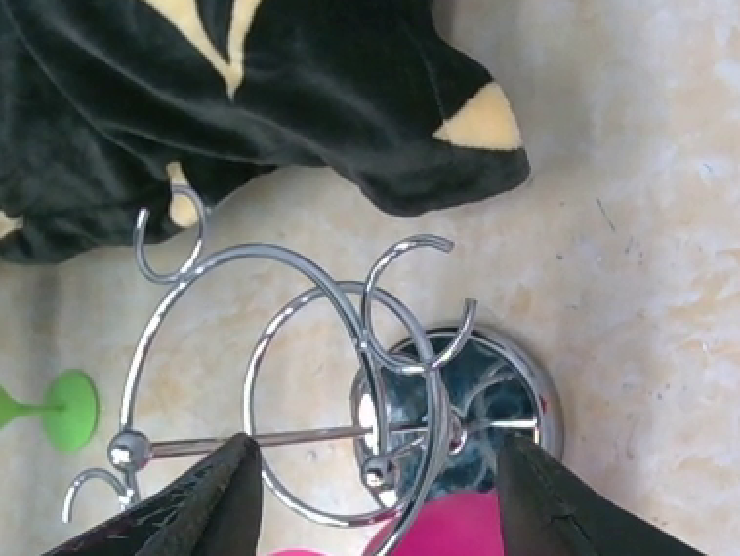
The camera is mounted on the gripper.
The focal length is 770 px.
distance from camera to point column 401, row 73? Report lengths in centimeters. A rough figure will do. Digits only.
42
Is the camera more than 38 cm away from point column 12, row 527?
yes
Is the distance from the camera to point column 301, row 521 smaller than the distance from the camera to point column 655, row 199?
no
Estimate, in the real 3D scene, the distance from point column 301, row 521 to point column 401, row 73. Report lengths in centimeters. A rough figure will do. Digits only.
33
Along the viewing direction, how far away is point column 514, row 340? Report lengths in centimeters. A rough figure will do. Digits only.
50
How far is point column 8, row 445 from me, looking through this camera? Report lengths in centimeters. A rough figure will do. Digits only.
74
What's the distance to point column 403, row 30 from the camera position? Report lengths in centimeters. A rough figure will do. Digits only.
42
